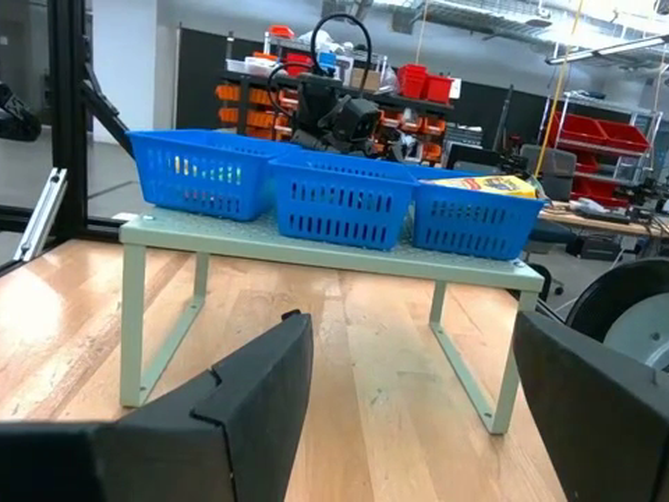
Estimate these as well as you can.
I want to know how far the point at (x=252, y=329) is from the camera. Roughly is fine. Around 52 centimeters.
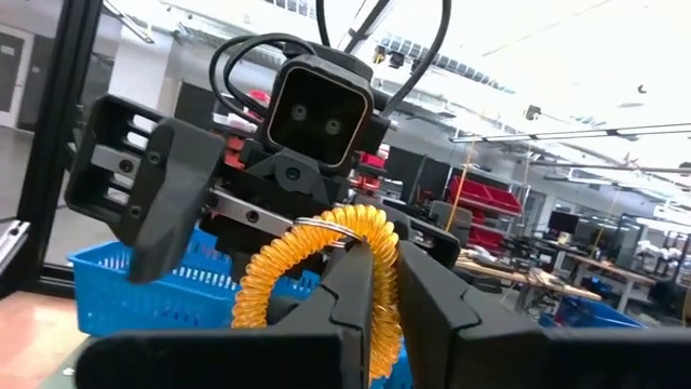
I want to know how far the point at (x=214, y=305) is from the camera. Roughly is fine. Around 23 centimeters.
